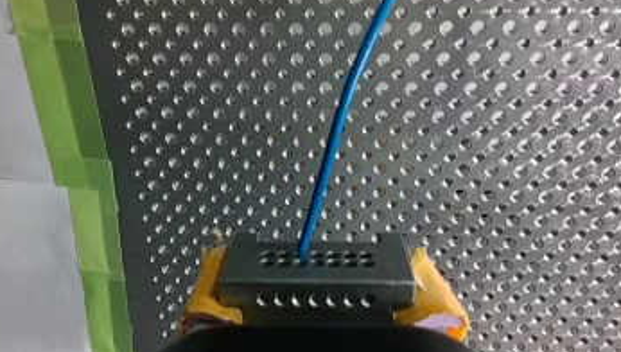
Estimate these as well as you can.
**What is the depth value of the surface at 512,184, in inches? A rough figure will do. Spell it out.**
Sixteen inches

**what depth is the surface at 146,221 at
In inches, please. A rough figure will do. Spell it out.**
Eighteen inches

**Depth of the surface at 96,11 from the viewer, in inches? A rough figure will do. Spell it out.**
Fifteen inches

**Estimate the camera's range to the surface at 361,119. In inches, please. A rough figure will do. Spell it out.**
Fifteen inches

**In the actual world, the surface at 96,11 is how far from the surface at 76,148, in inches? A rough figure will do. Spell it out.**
Four inches

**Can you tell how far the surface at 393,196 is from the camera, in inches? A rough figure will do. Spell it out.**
Sixteen inches

